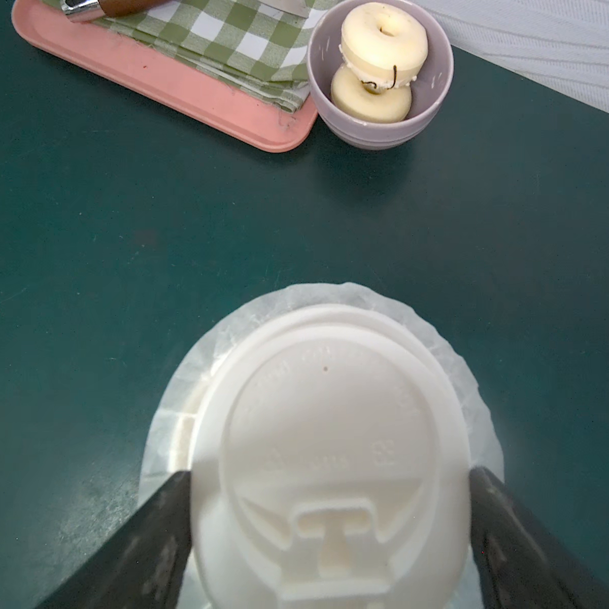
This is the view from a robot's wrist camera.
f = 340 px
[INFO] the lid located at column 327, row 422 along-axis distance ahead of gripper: 1.0 centimetres
